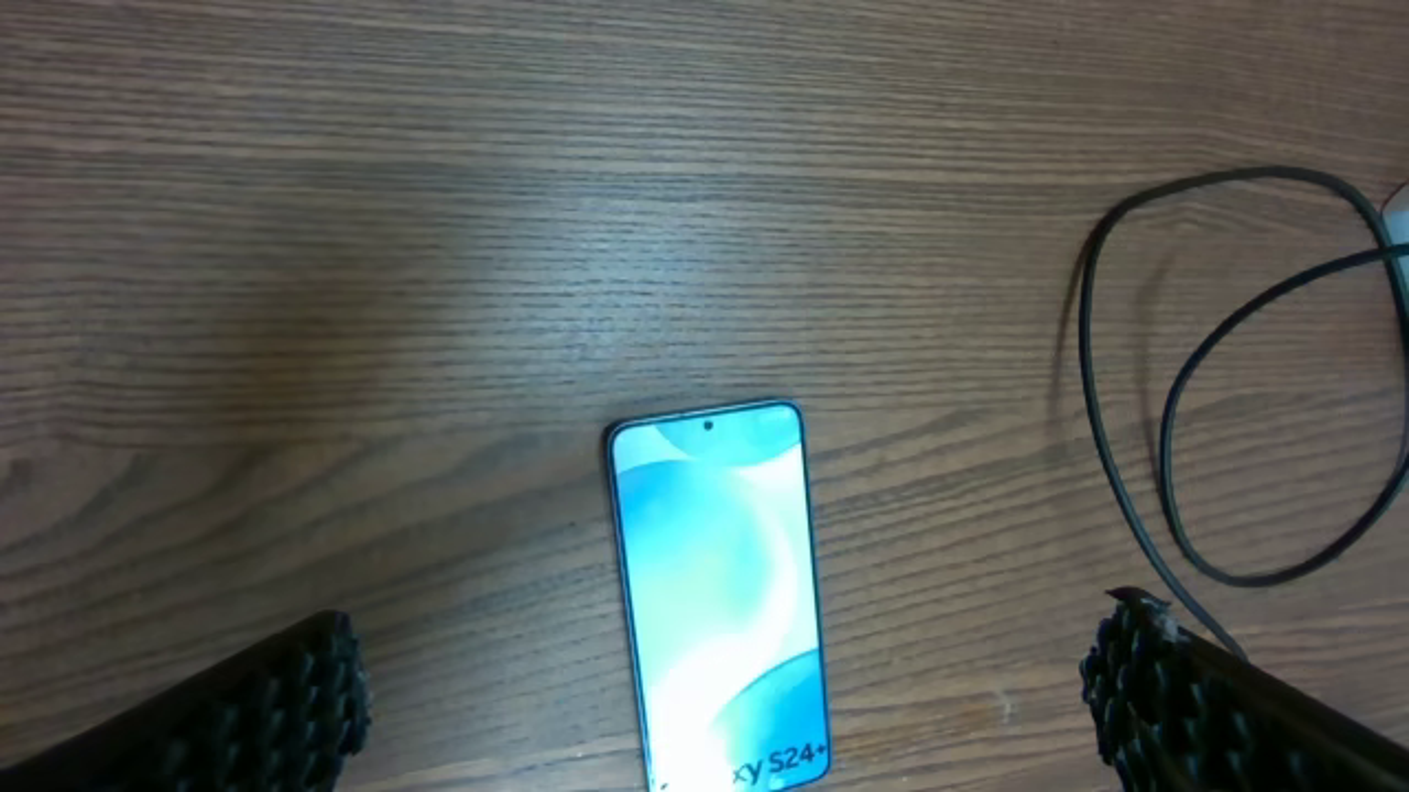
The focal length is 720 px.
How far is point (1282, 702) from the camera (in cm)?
6.6
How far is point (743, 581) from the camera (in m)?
0.27
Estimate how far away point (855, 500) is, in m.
0.29
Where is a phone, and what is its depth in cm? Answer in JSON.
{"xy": [707, 465], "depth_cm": 26.3}
